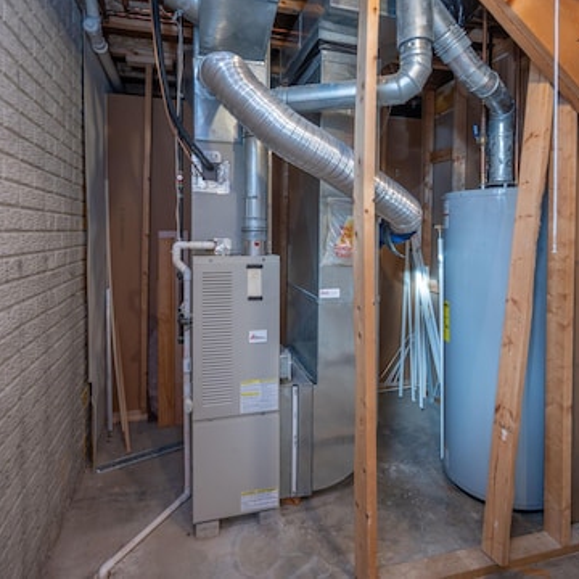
[request] Give your best guess for how wide the wooden beam located at (517, 319) is. Reply in plain English.
[reply] Approximately 0.09 m.
[request] Give your best guess for how wide the furnace vent pipe located at (299, 137) is. Reply in plain English.
[reply] Approximately 0.17 m.
[request] Give your best guess for how wide the furnace access panel is. Reply in plain English.
[reply] Approximately 0.34 m.
